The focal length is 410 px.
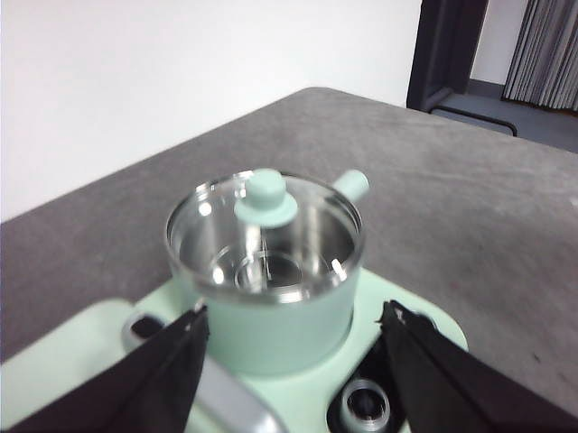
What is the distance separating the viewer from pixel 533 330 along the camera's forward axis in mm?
432

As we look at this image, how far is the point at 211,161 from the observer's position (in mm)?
710

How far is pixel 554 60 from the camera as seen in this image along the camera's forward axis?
2860mm

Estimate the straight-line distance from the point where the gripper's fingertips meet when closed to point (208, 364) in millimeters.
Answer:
150

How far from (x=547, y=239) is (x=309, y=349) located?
16.32 inches

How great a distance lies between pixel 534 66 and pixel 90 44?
3.214 meters

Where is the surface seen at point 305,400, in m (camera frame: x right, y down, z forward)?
(0.007, 0.136, 0.304)

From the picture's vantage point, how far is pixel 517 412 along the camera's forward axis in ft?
0.225

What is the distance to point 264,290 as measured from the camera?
0.277 m

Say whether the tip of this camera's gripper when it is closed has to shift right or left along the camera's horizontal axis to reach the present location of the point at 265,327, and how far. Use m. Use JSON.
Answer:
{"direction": "left", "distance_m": 0.022}

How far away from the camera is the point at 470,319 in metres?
0.442

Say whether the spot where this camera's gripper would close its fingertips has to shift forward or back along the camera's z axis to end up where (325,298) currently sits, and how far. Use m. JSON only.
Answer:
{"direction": "forward", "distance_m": 0.167}

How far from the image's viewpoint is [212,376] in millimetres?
243

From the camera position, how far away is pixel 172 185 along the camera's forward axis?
0.644m

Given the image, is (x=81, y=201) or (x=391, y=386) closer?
(x=391, y=386)

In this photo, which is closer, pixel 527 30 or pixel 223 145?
pixel 223 145

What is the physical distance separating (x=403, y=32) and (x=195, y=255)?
1.271 metres

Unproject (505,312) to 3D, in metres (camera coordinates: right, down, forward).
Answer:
(0.229, 0.105, 0.451)

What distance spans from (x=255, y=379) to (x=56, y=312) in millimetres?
250

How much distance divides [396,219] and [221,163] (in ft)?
1.013

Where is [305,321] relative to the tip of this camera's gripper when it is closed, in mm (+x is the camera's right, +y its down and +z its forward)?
(6, 45, 171)

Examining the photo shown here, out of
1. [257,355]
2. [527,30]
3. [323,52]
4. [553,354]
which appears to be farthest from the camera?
[527,30]

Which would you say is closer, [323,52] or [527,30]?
[323,52]

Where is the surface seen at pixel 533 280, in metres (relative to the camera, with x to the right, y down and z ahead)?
(0.284, 0.076, 0.493)

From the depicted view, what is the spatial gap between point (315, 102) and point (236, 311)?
745 mm

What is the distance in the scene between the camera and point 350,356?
0.336 m

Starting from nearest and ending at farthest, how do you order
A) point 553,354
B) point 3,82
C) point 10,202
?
point 553,354 < point 3,82 < point 10,202
